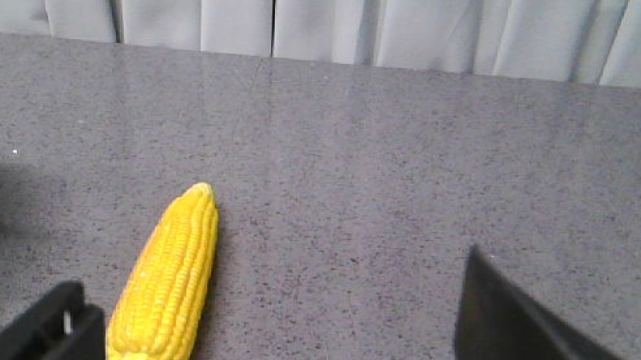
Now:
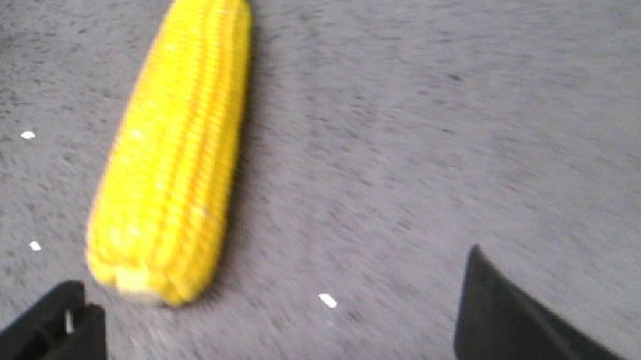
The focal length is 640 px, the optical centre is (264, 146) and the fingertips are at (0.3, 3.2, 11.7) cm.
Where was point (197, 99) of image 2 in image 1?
[184, 255]
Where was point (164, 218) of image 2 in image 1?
[160, 319]
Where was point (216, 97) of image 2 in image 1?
[196, 256]
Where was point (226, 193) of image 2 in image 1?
[198, 315]
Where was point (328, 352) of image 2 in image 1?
out of view
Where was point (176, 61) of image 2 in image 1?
[171, 234]
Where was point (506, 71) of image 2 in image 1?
[387, 257]
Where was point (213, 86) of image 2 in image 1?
[194, 249]
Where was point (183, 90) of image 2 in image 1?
[174, 250]
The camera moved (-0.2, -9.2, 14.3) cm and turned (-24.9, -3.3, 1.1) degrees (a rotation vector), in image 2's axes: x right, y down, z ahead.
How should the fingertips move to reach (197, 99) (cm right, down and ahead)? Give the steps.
Match in image 1: (184, 255)
Lens distortion: small
With the camera's turn undone = (184, 255) rotated by (24.9, 3.3, -1.1) degrees = (220, -27)
Disparity in y = -27 - 99 = -126 px
Pixels from centre = -27 - 146 = -173 px
Depth = (focal length × move down - pixels from centre × move ahead) / disparity = (640 × (-9.2) - (-173) × 14.3) / (-126) = (-5888 - (-2473.9)) / (-126) = -3414.1 / (-126) = 27.1 cm
Right of the camera = (x - centre x) × depth / focal length = (197 - 264) × 27.1 / 640 = -2.8 cm
Down from the camera = (y - centre y) × depth / focal length = (99 - 146) × 27.1 / 640 = -2.0 cm
From the fingertips = (right, down, depth) - fingertips = (-2.8, -2.0, 27.1) - (0.3, 3.2, 11.7) = (-3.1, -5.2, 15.4) cm
Between the fingers? no
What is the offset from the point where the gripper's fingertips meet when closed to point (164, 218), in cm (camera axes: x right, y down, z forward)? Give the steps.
Match in image 1: (160, 319)
Lens distortion: small
With the camera's turn undone = (160, 319) rotated by (24.9, 3.3, -1.1) degrees = (200, 37)
Disparity in y = 37 - 218 = -181 px
Pixels from centre = 37 - 146 = -109 px
Depth = (focal length × move down - pixels from centre × move ahead) / disparity = (640 × (-9.2) - (-109) × 14.3) / (-181) = (-5888 - (-1558.7)) / (-181) = -4329.3 / (-181) = 23.9 cm
Right of the camera = (x - centre x) × depth / focal length = (164 - 264) × 23.9 / 640 = -3.7 cm
Down from the camera = (y - centre y) × depth / focal length = (218 - 146) × 23.9 / 640 = 2.7 cm
From the fingertips = (right, down, depth) - fingertips = (-3.7, 2.7, 23.9) - (0.3, 3.2, 11.7) = (-4.0, -0.5, 12.2) cm
Between the fingers? no
